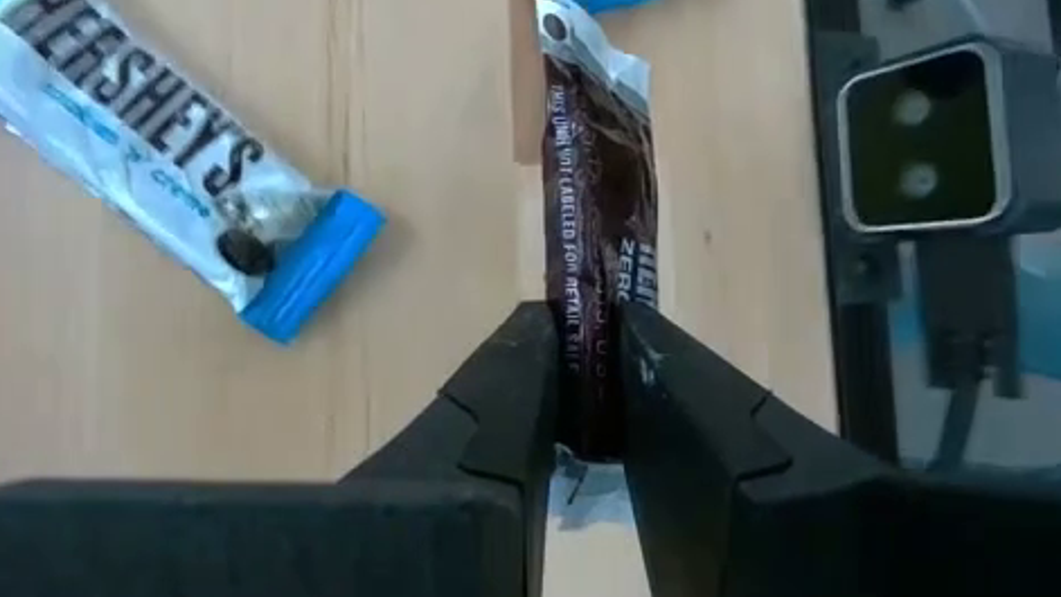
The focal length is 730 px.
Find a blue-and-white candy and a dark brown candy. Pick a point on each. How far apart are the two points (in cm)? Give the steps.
Blue-and-white candy: at (122, 118), depth ≈ 14.3 cm
Dark brown candy: at (598, 197), depth ≈ 10.6 cm
Gap across the image ≈ 9.1 cm
Depth gap = 14.3 - 10.6 = 3.7 cm
Straight-line distance = √(gap across the image² + depth gap²) = √(9.1² + 3.7²) = 9.8 cm
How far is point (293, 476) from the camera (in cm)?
14.9
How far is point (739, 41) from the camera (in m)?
0.203
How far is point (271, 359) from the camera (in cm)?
14.9
